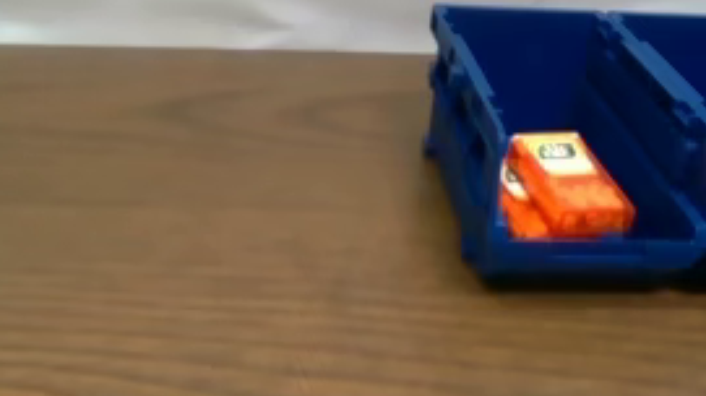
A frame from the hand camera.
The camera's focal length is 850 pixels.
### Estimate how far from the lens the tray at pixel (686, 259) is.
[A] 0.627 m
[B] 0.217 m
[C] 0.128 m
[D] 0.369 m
[D] 0.369 m

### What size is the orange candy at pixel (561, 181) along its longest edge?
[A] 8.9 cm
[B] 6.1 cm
[B] 6.1 cm

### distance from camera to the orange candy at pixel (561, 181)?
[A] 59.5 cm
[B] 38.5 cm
[B] 38.5 cm

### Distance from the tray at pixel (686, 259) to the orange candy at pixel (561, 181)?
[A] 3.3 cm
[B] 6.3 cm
[B] 6.3 cm

